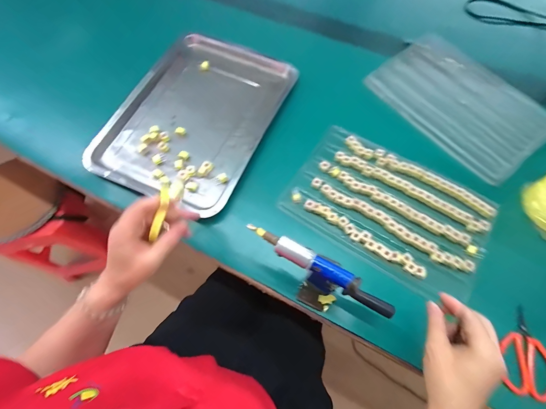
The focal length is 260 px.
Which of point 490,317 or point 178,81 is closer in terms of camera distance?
point 490,317

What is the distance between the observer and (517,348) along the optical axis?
1.189 feet

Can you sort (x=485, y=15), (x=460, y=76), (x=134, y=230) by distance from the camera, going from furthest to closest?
(x=485, y=15) > (x=460, y=76) > (x=134, y=230)

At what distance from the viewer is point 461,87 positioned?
52.7 centimetres

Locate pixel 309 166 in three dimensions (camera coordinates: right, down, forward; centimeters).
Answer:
(6.9, -7.1, 48.3)

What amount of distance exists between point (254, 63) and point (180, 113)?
197 millimetres

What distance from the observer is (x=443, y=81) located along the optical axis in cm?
53.7

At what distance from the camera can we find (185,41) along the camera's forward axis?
57.9cm

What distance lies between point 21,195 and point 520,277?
53.61 inches

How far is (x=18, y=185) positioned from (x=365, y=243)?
1089mm

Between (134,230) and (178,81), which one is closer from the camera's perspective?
(134,230)

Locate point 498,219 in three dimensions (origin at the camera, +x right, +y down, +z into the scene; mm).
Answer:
(461, 31, 526)

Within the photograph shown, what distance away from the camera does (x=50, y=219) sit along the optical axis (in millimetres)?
755

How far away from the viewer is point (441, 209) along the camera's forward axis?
1.427 feet

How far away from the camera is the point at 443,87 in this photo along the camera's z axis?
54.0cm

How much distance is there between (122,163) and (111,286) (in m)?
0.28

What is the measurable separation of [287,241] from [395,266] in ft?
0.68

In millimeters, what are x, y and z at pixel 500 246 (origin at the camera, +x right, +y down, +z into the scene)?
(451, 83, 512)

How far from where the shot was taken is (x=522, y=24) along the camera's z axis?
23.83 inches

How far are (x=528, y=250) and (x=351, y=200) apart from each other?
13.72 inches

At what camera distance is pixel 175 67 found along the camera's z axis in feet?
1.85

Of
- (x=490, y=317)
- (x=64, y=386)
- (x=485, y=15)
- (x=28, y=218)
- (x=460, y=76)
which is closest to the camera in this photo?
(x=64, y=386)

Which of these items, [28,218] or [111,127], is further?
[28,218]
